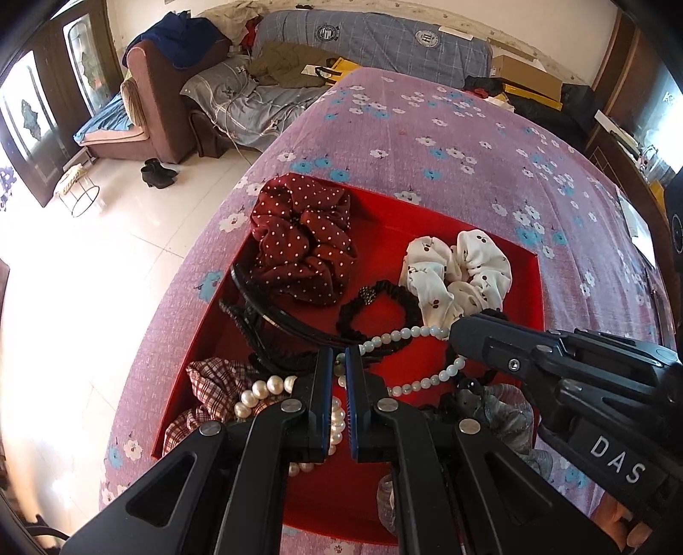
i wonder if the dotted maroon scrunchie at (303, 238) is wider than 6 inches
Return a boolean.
false
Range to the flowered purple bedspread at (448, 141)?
approx. 13 inches
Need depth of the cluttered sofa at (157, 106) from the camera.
approx. 37 inches
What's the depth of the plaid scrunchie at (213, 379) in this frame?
approx. 5 inches
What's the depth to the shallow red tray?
approx. 7 inches
